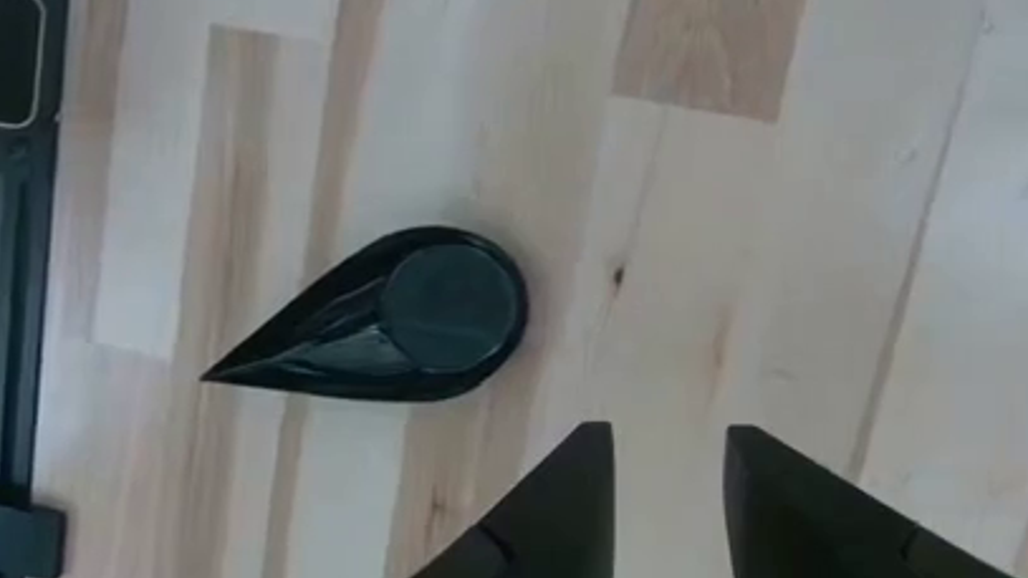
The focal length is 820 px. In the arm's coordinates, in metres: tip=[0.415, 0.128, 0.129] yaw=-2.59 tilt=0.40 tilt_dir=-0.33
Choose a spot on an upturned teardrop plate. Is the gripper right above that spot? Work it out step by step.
Upturned teardrop plate: at (377, 324)
Where the gripper would land: (746, 362)
Error right in the image ≈ -0.103 m
Error up in the image ≈ 0.010 m
Image right, in the arm's axes = (cos(yaw), sin(yaw)) = (cos(-2.59), sin(-2.59)) = (-0.852, -0.524)
Image up, in the arm's axes = (-sin(yaw), cos(yaw)) = (0.524, -0.852)
Move = error right × image right + error up × image up = -0.103 × (-0.852, -0.524) + 0.010 × (0.524, -0.852) = (0.093, 0.045) m
Target = tip + move = (0.415, 0.128) + (0.093, 0.045) = (0.508, 0.173) m
Distance to move = √(0.093² + 0.045²) = 0.103 m
Lined up (within 0.02 m)? 0.103 ≥ 0.02, so no
